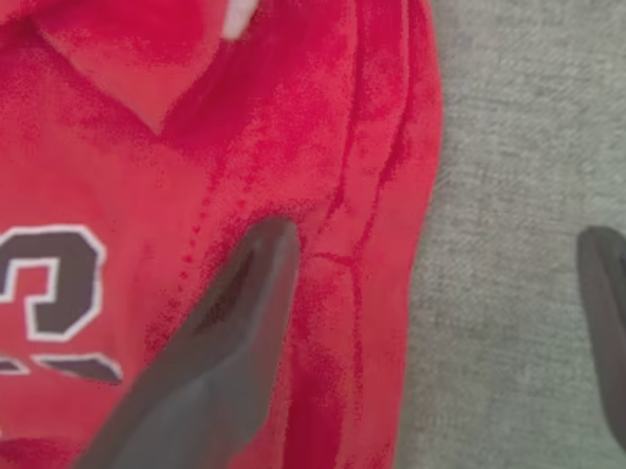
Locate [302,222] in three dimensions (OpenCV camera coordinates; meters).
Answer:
(-0.001, -0.002, 0.109)

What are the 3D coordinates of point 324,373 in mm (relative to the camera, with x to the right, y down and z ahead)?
(2, 21, 114)

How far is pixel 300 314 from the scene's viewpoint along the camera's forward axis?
113mm

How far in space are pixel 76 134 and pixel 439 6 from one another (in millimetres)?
62

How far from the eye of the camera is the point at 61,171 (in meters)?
0.120

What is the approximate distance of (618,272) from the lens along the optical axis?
0.090 meters

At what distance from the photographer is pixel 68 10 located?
11.0 cm

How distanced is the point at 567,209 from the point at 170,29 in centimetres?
6.6

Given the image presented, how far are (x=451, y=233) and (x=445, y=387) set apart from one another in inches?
1.02

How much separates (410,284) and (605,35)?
0.050 m

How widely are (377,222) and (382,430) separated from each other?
0.110ft

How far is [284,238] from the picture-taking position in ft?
0.330

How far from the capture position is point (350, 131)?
0.107 meters

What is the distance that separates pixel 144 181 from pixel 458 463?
0.069 metres

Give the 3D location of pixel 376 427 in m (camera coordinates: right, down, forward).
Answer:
(0.011, 0.031, 0.116)

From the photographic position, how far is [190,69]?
0.105m

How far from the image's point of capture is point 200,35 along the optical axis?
0.339 ft

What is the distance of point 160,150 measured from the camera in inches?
4.51
